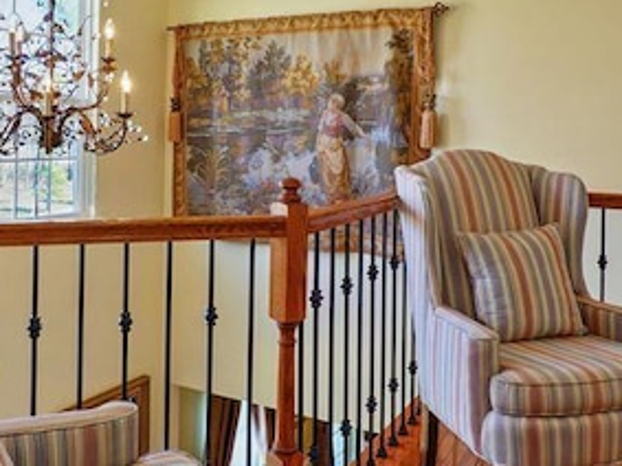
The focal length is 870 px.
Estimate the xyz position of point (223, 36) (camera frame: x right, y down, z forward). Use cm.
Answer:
(-56, -123, 560)

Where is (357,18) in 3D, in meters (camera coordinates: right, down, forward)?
(0.26, -1.21, 5.11)

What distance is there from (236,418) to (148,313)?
1.32 m

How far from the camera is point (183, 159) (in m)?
5.75

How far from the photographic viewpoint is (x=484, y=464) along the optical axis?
3.16 m

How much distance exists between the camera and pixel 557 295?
114 inches

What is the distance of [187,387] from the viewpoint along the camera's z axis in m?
6.14

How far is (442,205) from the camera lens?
2932 millimetres

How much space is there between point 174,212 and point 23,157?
1.15 meters

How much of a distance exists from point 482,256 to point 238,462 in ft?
17.0

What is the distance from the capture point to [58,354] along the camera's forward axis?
5153 mm

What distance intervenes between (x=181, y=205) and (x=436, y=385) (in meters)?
3.32

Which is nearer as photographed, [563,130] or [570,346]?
[570,346]

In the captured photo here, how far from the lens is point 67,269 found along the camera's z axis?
203 inches

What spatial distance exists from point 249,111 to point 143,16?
0.93 metres

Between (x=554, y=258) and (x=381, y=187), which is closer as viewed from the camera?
(x=554, y=258)

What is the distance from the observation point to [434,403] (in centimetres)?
279

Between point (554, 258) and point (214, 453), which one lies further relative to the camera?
point (214, 453)

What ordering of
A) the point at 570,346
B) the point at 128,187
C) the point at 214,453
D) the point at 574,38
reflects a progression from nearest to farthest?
the point at 570,346 → the point at 574,38 → the point at 128,187 → the point at 214,453

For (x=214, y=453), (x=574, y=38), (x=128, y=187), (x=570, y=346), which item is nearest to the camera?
(x=570, y=346)

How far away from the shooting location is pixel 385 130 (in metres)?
5.08

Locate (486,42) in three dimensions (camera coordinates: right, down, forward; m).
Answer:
(0.93, -1.01, 4.82)

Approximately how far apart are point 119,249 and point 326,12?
1.90 m
